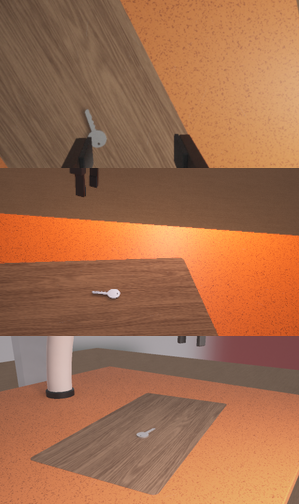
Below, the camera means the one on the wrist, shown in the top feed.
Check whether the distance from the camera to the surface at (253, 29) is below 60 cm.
Yes
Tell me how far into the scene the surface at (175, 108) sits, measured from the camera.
Its depth is about 33.9 cm.
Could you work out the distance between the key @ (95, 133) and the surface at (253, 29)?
Roughly 26.4 cm in a straight line.
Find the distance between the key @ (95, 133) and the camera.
It's about 33.4 cm away.
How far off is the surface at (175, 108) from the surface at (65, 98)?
16.0 cm
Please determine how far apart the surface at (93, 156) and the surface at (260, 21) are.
It comes to 30.4 cm.
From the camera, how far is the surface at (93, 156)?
I'd say 34.4 cm.
